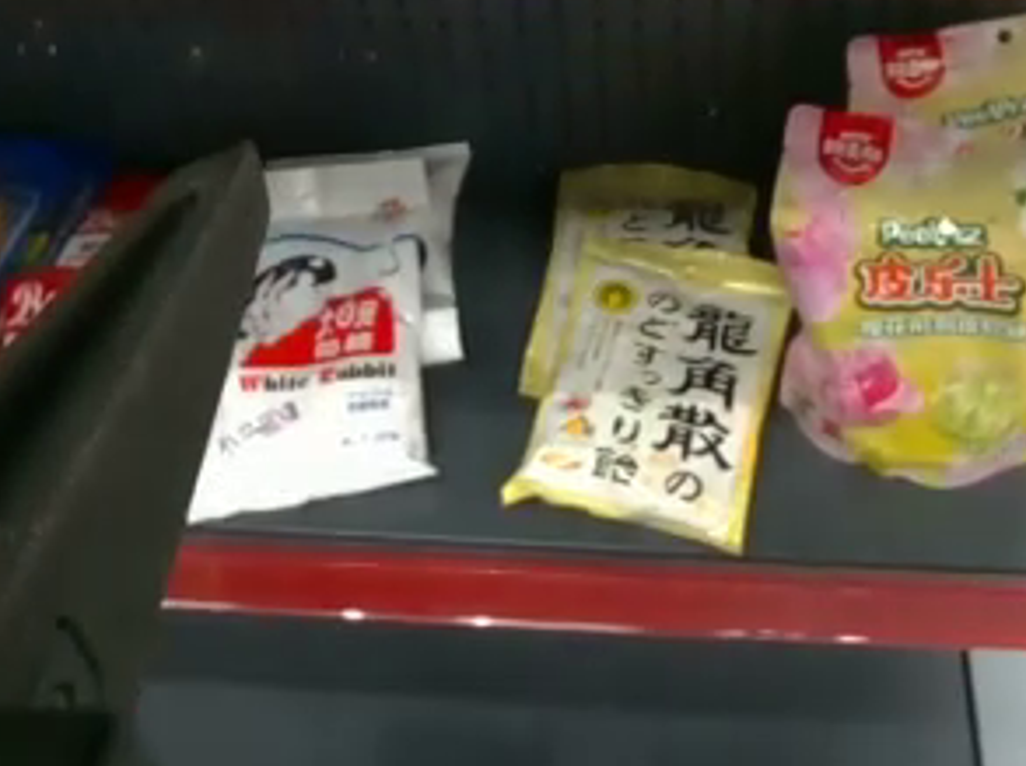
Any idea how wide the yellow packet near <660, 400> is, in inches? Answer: Roughly 4.7 inches.
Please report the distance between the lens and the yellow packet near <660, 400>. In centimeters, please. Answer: Roughly 65.9 centimeters.
